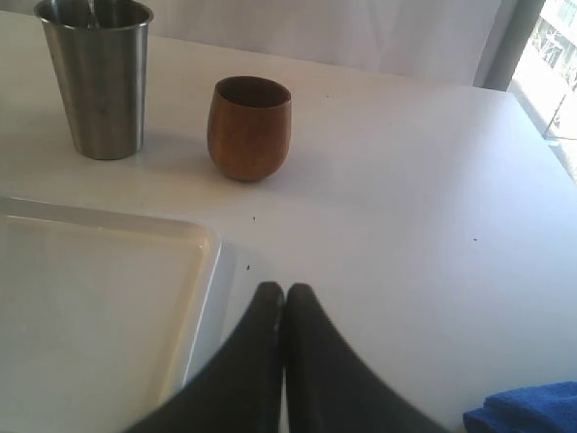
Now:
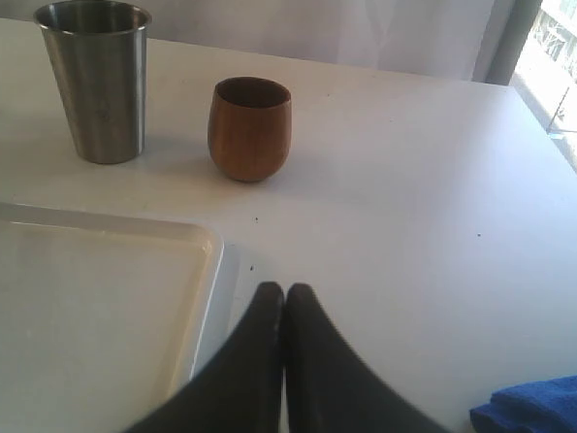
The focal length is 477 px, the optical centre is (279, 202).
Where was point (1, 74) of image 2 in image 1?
[0, 67]
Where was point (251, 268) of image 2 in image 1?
[248, 267]
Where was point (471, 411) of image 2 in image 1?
[465, 414]
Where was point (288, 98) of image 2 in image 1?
[288, 98]
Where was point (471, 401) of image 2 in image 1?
[466, 404]
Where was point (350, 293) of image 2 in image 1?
[346, 295]
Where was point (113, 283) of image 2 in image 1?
[110, 279]
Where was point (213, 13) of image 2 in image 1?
[215, 11]
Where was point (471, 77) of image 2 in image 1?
[472, 82]
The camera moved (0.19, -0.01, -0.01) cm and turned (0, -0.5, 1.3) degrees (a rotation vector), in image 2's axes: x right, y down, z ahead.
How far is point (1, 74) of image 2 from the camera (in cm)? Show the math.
Same point in image 1: (0, 67)
Lens distortion: small
Corrected for the turn = (0, 67) rotated by (0, 0.5, -1.3) degrees = (3, 74)
Shift in x = 3 - 1 = 2 px, too small to triangulate
Depth: about 59.0 cm
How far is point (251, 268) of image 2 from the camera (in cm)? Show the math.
Same point in image 1: (248, 267)
Lens distortion: small
Corrected for the turn = (248, 267) rotated by (0, 0.5, -1.3) degrees = (254, 268)
Shift in x = 254 - 251 = 3 px, too small to triangulate
Depth: about 35.0 cm
